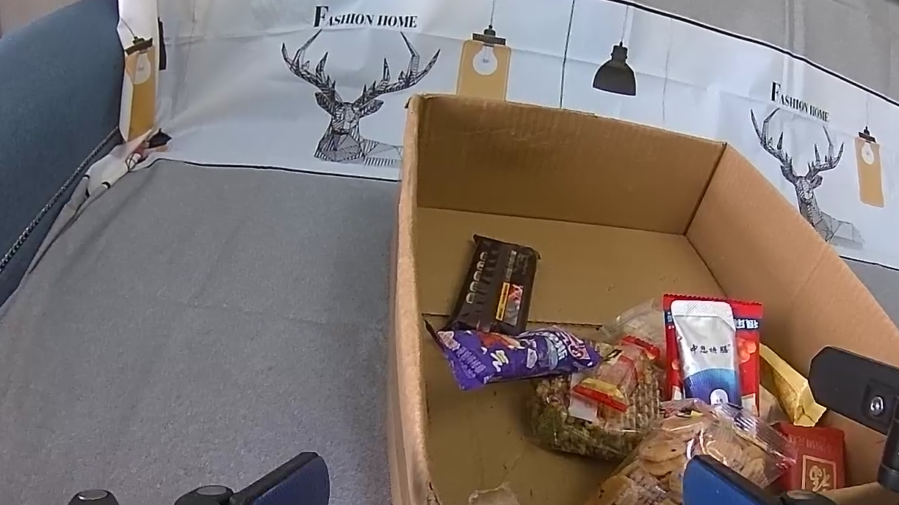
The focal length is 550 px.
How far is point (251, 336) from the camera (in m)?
0.35
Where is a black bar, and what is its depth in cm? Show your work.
Position in the image: (499, 282)
Edge pixels: (463, 281), (531, 297)
Size in the image = sqrt((531 - 463)**2 + (297 - 281)**2) = 70 px
Physical size ~ 4.7 cm
Depth = focal length * physical size / size in the image = 550 * 4.7 / 70 = 36.9 cm
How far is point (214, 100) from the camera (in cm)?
53.8
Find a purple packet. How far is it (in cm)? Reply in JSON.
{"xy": [518, 355], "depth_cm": 24.8}
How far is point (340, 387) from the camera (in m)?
0.34
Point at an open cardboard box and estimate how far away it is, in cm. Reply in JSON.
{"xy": [562, 190], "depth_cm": 45.6}
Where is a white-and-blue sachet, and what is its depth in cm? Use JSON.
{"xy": [705, 362], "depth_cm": 30.5}
